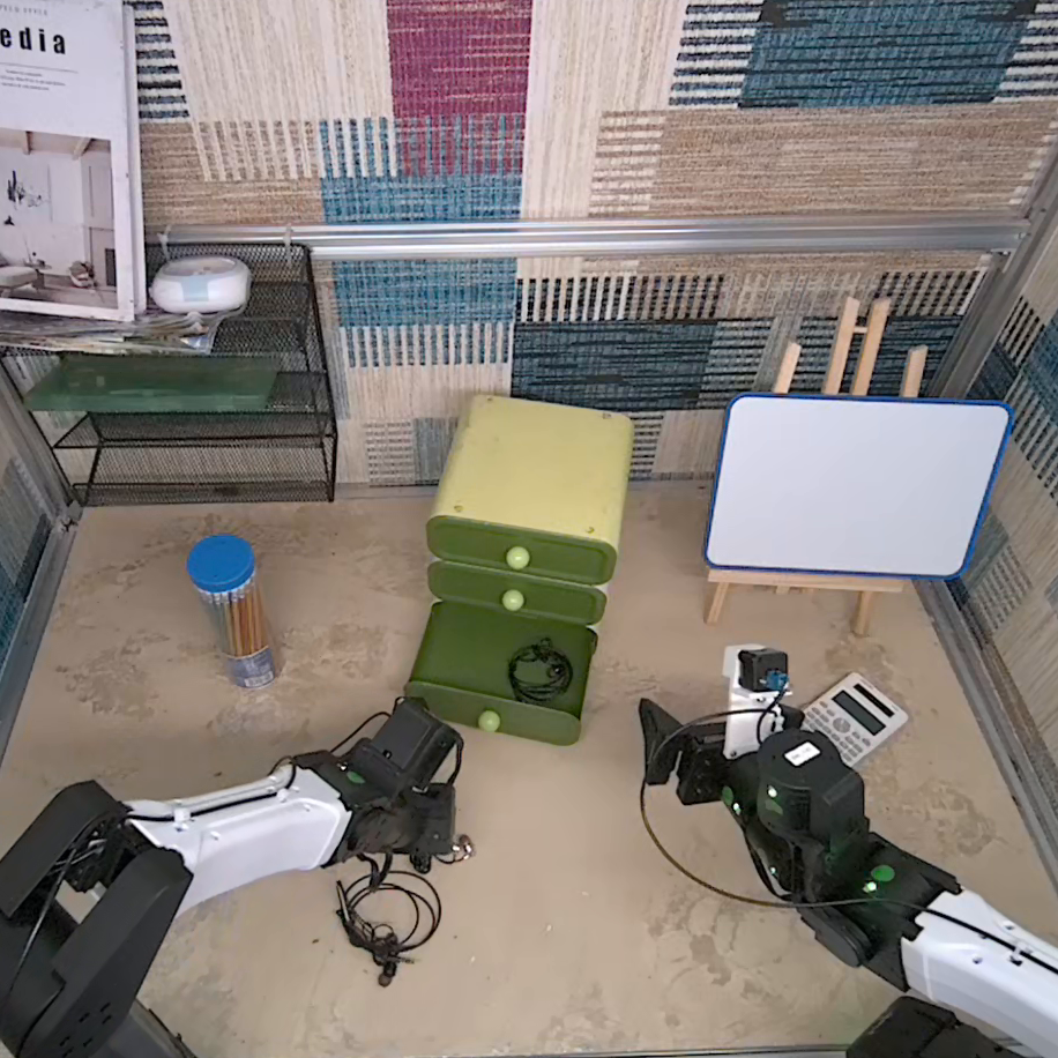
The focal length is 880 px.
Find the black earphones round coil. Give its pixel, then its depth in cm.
(537, 670), 103.3 cm
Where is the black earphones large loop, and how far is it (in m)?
(514, 662), 1.035 m
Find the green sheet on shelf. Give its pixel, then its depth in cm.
(66, 387), 102.2 cm
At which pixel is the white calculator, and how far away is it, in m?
(859, 720), 0.982 m
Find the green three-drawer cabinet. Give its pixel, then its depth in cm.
(523, 528), 89.5 cm
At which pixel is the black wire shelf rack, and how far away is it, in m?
(247, 418), 1.168 m
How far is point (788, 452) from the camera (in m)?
0.951
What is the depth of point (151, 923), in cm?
45.7
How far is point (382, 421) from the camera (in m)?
1.186
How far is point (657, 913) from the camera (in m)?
0.866
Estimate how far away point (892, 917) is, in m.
0.587
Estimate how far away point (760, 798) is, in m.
0.640
